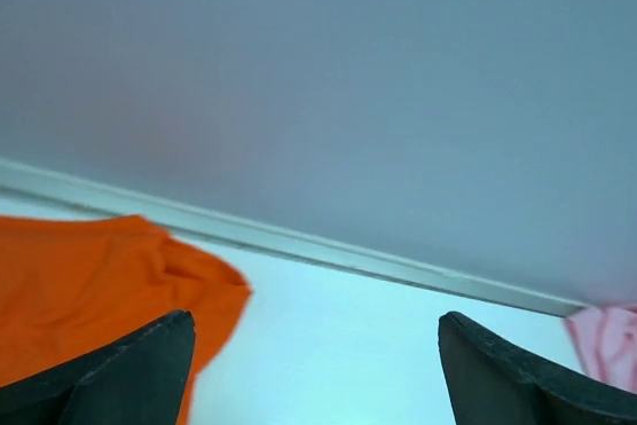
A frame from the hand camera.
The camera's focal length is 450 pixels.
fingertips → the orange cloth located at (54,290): 12.8 inches
